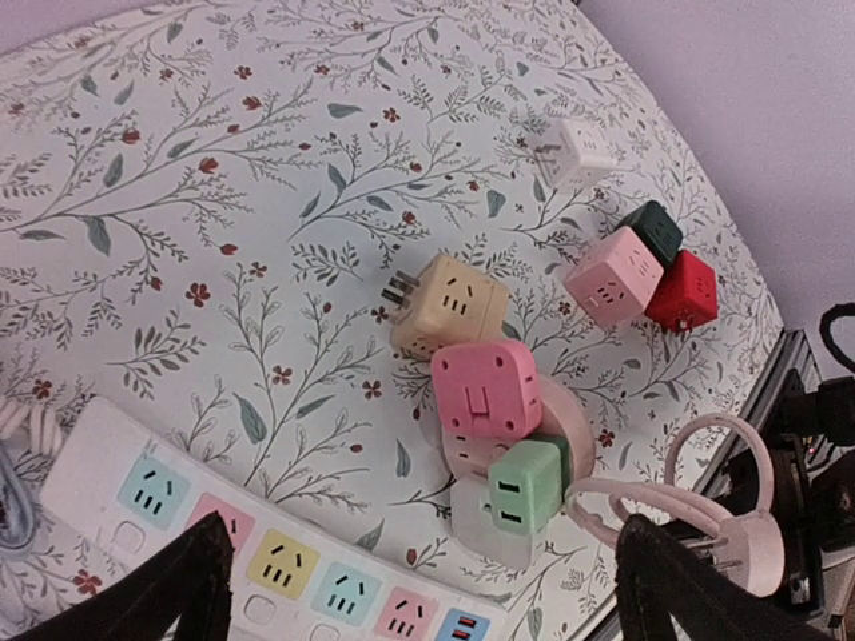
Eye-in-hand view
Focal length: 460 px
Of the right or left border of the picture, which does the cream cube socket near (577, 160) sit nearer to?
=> right
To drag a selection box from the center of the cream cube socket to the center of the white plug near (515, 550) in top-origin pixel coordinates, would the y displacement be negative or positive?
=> positive
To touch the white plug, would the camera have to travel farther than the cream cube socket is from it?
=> no
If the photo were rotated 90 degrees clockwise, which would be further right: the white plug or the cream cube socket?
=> the cream cube socket
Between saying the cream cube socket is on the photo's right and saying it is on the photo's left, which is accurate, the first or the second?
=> the first
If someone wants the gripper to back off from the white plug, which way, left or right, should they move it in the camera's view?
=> left
